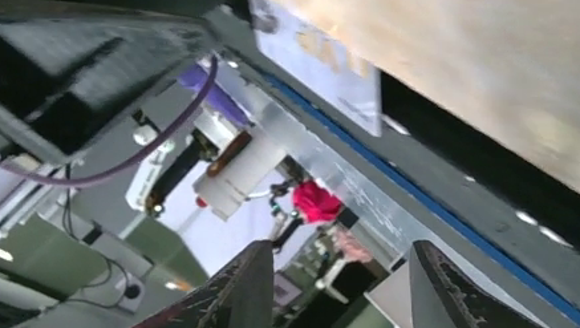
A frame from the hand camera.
- At what distance from the camera does point (479, 275) appear?
A) 28.2 centimeters B) 15.5 centimeters
- A
- For this image, determine the depth of point (409, 24).
A) 11.4 centimeters B) 20.5 centimeters
- A
- Report the depth difference of point (74, 304) with respect to point (515, 286).
A) 30.9 centimeters B) 65.5 centimeters
- B
